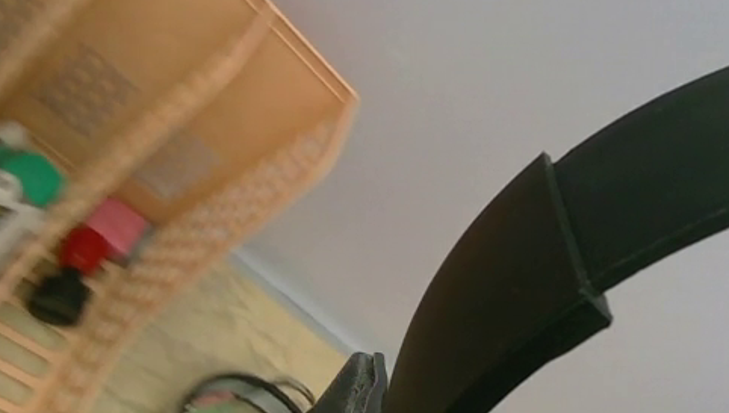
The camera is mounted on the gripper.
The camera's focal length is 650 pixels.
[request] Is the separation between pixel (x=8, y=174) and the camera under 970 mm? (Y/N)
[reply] Y.
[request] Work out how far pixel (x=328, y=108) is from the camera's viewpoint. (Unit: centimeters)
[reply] Approx. 47.6 cm.
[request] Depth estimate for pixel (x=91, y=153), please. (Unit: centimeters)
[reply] Approx. 56.7 cm.
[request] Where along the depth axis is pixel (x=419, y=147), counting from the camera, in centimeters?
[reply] Approx. 56.5 cm.
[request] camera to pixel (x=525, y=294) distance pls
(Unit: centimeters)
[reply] Approx. 6.5 cm.
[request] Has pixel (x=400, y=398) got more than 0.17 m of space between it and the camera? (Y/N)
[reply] N.
